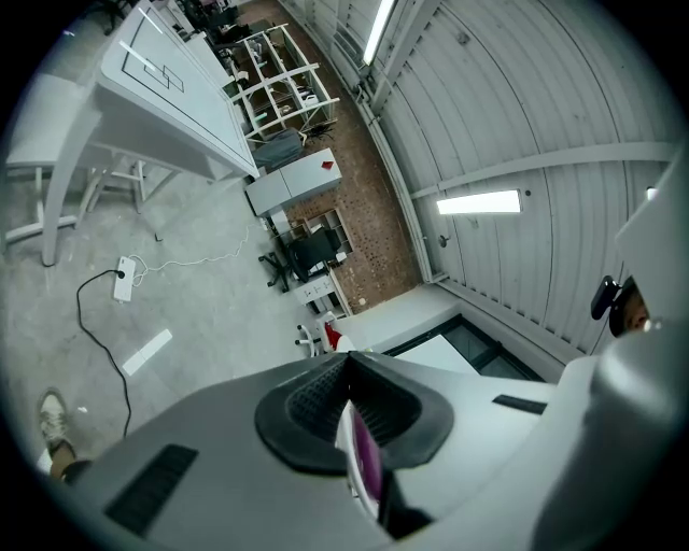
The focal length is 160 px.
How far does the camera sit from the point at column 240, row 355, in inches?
43.8 inches
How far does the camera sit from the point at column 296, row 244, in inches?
93.9 inches
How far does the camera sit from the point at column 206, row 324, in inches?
36.0 inches
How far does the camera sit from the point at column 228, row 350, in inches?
40.2 inches
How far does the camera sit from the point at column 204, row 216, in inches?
49.7 inches
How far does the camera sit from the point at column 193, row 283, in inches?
36.4 inches
